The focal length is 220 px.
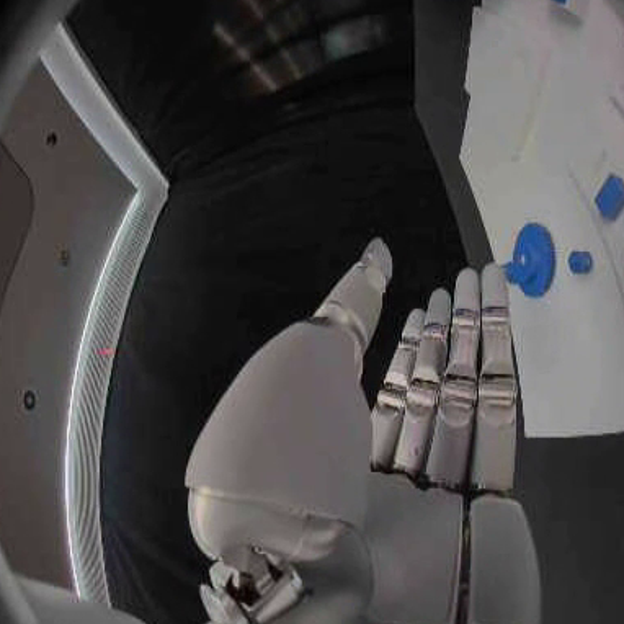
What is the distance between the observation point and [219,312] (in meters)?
0.97

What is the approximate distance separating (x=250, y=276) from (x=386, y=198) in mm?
644

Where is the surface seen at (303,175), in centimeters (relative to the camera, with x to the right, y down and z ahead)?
(-5.8, -55.6, 107.3)

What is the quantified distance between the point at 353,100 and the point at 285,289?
40.07 inches

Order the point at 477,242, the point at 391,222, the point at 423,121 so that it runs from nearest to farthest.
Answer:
the point at 477,242 → the point at 423,121 → the point at 391,222

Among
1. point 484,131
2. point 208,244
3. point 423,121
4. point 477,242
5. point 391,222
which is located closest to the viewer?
point 484,131

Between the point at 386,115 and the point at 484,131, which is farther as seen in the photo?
the point at 386,115

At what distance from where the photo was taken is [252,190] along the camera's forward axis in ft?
3.83

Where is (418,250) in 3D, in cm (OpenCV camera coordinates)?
(39.4, -19.3, 76.4)

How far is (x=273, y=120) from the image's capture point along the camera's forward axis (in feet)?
4.18

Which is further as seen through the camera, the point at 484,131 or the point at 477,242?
the point at 477,242

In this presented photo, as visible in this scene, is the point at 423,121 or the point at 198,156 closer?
the point at 423,121

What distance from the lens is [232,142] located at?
1.38 meters

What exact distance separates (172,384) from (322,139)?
4.174ft

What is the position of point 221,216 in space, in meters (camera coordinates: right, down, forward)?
(-0.518, -0.436, 1.191)

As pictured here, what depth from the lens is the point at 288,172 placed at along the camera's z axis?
1.12 metres

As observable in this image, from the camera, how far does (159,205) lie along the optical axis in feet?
5.13

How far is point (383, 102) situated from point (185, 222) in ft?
4.38

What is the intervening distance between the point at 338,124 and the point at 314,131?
0.14 meters

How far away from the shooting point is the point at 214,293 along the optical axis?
1023mm

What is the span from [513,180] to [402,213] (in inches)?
28.13

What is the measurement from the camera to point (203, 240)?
118.2 cm

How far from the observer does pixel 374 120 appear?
3.490 feet
